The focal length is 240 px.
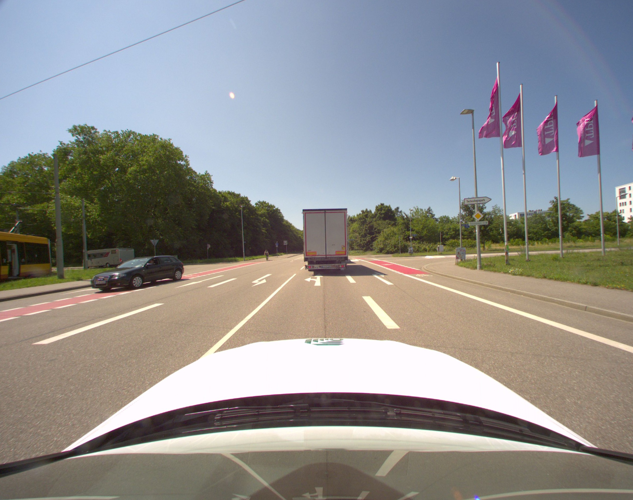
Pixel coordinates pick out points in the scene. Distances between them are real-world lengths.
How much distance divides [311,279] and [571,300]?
8.77m

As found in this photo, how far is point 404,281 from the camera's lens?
10510mm

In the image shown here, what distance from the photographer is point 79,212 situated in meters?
32.1

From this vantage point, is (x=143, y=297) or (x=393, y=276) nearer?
(x=143, y=297)

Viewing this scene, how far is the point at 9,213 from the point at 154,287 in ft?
191

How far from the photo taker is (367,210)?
63782 mm

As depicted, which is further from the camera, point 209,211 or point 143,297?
point 209,211

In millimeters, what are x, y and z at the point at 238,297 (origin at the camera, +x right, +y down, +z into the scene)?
(-2664, 1566, 7638)

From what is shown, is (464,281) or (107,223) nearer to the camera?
(464,281)

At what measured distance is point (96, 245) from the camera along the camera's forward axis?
144 ft

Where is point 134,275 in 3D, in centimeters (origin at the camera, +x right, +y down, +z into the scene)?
(-854, 122, 1087)

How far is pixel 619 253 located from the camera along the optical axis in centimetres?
1860

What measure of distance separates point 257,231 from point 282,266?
47.6m

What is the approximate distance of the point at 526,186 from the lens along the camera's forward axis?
16.4 m

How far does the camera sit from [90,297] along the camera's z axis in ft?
28.6

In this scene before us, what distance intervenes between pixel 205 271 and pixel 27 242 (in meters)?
12.0

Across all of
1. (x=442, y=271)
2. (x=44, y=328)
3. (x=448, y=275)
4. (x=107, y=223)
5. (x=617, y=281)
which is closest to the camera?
(x=44, y=328)

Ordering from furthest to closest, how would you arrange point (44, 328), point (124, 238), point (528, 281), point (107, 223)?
point (124, 238), point (107, 223), point (528, 281), point (44, 328)

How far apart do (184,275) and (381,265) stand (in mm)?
13743

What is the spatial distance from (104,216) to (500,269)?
150 feet

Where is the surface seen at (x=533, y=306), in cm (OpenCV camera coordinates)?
(534, 142, 594)

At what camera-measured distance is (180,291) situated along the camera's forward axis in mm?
9070

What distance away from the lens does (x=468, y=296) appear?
7122mm
